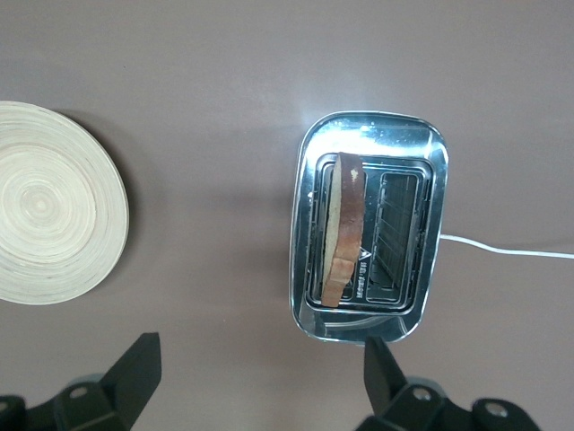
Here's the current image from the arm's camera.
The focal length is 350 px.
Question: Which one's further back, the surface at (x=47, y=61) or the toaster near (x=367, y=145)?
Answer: surface at (x=47, y=61)

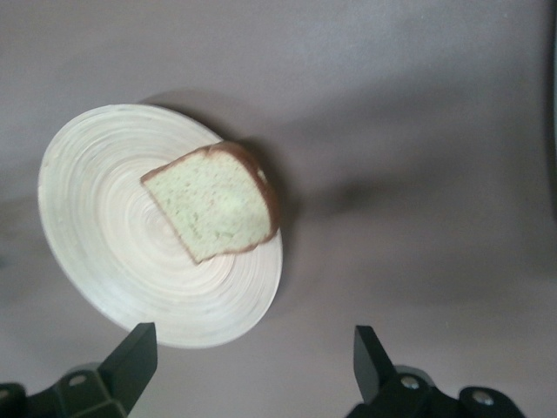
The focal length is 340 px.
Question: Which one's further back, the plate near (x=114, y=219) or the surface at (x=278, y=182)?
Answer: plate near (x=114, y=219)

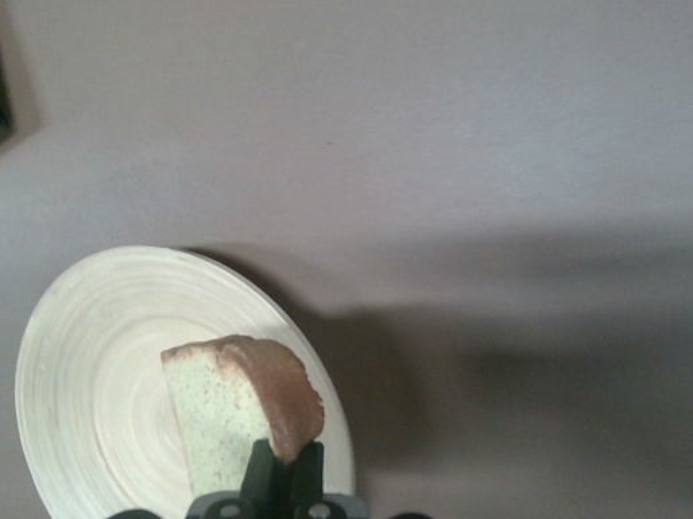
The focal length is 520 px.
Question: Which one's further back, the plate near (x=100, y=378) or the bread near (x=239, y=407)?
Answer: plate

